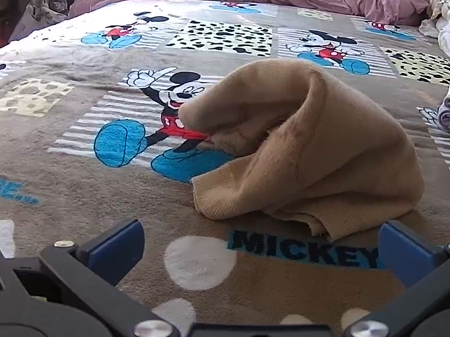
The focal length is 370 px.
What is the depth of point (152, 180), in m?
0.421
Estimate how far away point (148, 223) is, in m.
0.366
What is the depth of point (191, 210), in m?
0.390
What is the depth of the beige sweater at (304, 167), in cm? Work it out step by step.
True size ≈ 18.0 cm
Edges: (286, 60), (316, 234)
Size in the image = √((316 - 286)² + (234 - 60)²) = 177 px
Distance from the camera = focal length × true size / size in the image = 370 × 18.0 / 177 = 37.6 cm
